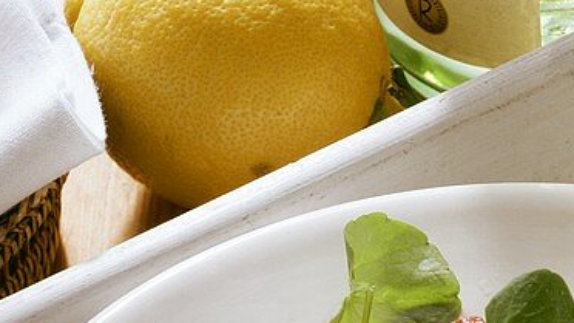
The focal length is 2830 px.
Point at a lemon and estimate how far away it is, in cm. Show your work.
Location: (222, 51)
Endpoints: (77, 37), (386, 57)
Apparent size = √((386 − 77)² + (57 − 37)²) = 310 px
Real size ≈ 9.3 cm
Depth = focal length × real size ÷ apparent size = 2830 × 9.3 ÷ 310 = 84.9 cm
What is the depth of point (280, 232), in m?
0.779
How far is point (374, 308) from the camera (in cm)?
75.6
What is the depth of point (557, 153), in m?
0.848
